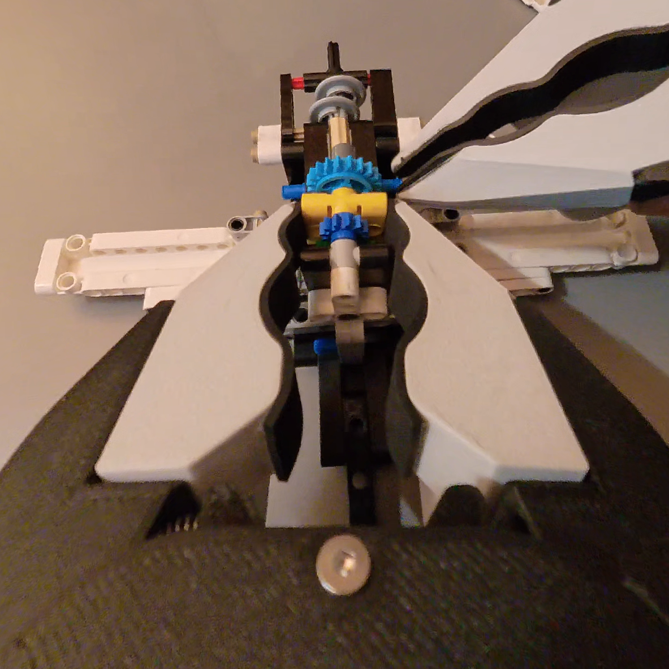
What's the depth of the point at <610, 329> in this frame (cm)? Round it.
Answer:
17 centimeters
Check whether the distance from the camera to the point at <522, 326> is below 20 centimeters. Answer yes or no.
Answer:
yes
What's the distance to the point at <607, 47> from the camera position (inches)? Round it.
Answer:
4 inches
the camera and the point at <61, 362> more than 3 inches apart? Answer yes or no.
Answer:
yes
